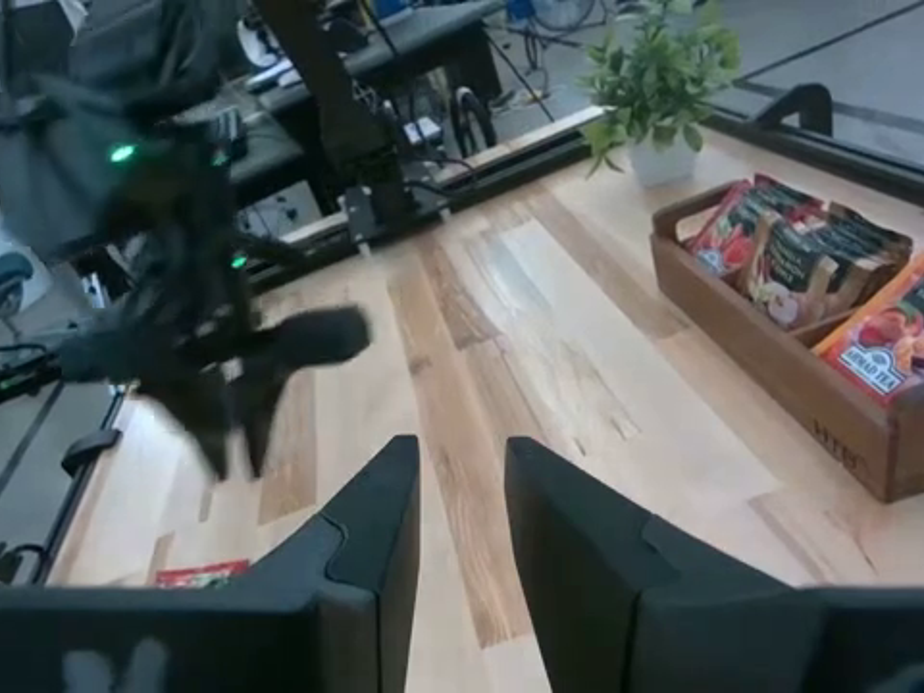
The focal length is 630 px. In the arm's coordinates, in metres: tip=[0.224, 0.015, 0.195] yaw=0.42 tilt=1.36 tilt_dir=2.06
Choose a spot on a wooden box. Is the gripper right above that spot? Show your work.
Wooden box: pixel (907, 455)
Spot straight below the gripper: below the picture
Gap right in the picture ≈ 0.168 m
Gap up in the picture ≈ 0.129 m
Picture right, in the arm's axes = (cos(yaw), sin(yaw)) = (cos(0.42), sin(0.42)) = (0.913, 0.408)
Picture up, in the arm's axes = (-sin(yaw), cos(yaw)) = (-0.408, 0.913)
Move = gap right · picture right + gap up · picture up = 0.168 · (0.913, 0.408) + 0.129 · (-0.408, 0.913) = (0.101, 0.186) m
New position = tip + move = (0.224, 0.015) + (0.101, 0.186) = (0.325, 0.201) m
Length of the move = √(0.101² + 0.186²) = 0.212 m
Lined up (within 0.02 m)? 0.212 ≥ 0.02, so no
